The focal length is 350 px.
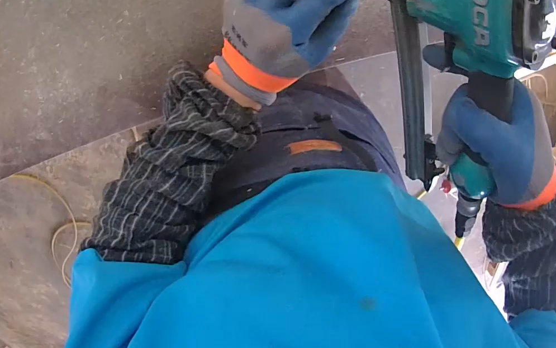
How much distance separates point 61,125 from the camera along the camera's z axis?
0.481 meters

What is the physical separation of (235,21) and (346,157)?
19.8 centimetres

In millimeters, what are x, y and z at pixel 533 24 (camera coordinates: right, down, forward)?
(142, -81, 138)

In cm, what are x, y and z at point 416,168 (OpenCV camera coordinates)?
(14.8, -0.5, 35.0)

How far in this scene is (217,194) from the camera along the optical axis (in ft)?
1.208

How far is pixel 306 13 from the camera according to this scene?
0.817ft

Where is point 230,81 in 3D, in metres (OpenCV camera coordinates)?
(-0.045, -0.086, 0.314)

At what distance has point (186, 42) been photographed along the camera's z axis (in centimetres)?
45.4

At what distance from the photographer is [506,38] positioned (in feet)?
0.506

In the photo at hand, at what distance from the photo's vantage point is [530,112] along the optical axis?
0.202 meters

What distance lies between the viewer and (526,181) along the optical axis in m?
0.202

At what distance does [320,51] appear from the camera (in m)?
0.293

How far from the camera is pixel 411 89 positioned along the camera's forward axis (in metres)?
0.296
